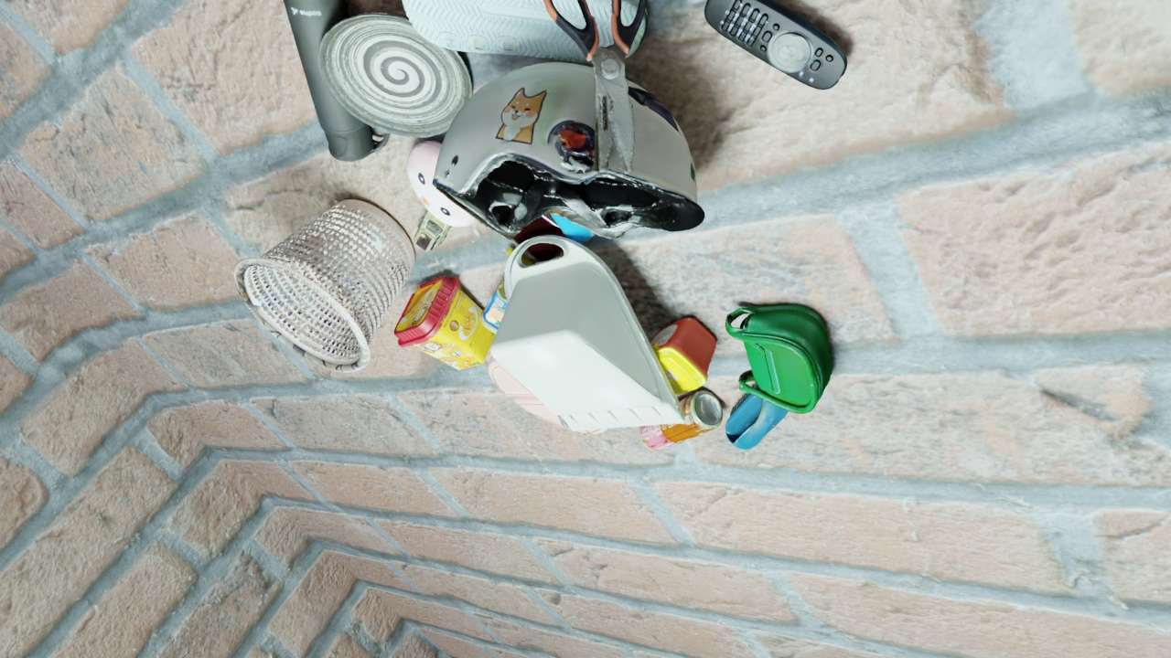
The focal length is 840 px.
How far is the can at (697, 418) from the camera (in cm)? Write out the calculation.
Edges: (640, 436), (723, 402)
Real size parallel to the image plane ≈ 13.1 cm
Size in pixels = √((723 - 640)² + (436 - 402)²) = 90 px
Distance from the camera = focal length · real size / size in pixels = 840 · 13.1 / 90 = 122.3 cm
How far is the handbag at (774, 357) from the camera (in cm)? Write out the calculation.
Edges: (787, 303), (788, 411)
Real size parallel to the image plane ≈ 13.1 cm
Size in pixels = √((788 - 787)² + (411 - 303)²) = 108 px
Distance from the camera = focal length · real size / size in pixels = 840 · 13.1 / 108 = 101.9 cm
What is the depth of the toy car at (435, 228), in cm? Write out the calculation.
Edges: (438, 220), (419, 248)
Real size parallel to the image plane ≈ 4.8 cm
Size in pixels = √((438 - 419)² + (248 - 220)²) = 34 px
Distance from the camera = focal length · real size / size in pixels = 840 · 4.8 / 34 = 118.6 cm
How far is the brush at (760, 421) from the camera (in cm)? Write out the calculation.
Edges: (769, 401), (731, 442)
Real size parallel to the image plane ≈ 7.5 cm
Size in pixels = √((769 - 731)² + (442 - 401)²) = 56 px
Distance from the camera = focal length · real size / size in pixels = 840 · 7.5 / 56 = 112.5 cm
